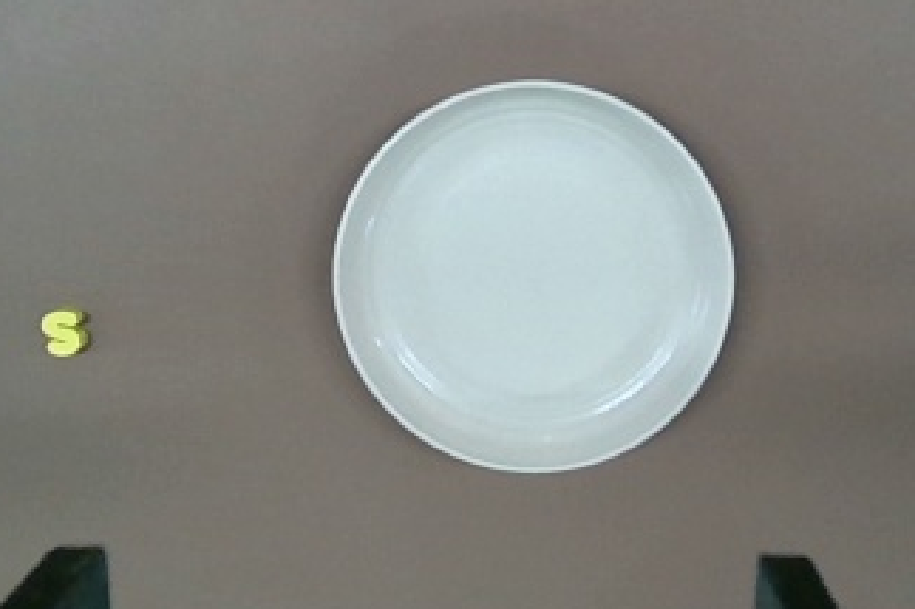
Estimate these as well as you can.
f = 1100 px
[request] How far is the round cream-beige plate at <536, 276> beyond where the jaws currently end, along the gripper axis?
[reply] 39.5 centimeters
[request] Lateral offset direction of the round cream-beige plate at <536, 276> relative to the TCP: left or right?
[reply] right
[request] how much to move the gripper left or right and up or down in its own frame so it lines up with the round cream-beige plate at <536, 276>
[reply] right: 2.6 centimeters and down: 3.5 centimeters
